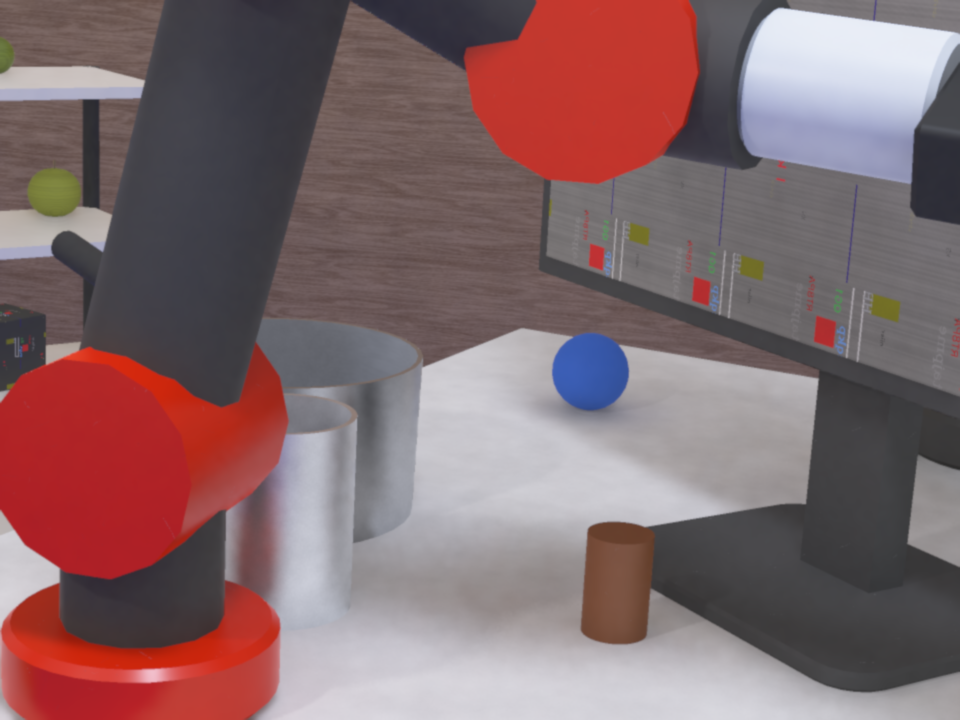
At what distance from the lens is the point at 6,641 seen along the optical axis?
79.3 cm

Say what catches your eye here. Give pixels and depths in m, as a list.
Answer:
- cylinder [617,582]: 0.897 m

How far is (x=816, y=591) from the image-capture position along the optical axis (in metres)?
0.964

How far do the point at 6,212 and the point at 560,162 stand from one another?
1566 mm

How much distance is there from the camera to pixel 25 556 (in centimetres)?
98.1

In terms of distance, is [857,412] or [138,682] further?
[857,412]

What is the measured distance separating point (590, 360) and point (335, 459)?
433 mm

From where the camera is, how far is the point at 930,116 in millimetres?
660

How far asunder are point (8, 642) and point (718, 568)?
0.393 m

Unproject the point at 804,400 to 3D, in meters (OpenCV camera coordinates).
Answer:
(0.250, 0.031, 1.384)

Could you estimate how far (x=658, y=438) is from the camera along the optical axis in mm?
1264

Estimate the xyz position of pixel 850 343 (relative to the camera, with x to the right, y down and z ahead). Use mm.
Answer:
(195, -9, 946)

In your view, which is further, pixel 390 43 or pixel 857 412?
pixel 390 43

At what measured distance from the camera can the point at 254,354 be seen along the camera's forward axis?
82.3 centimetres

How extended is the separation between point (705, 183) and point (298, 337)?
0.284 m

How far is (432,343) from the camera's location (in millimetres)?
3443

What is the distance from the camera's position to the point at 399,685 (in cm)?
84.5

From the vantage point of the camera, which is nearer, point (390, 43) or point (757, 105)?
point (757, 105)
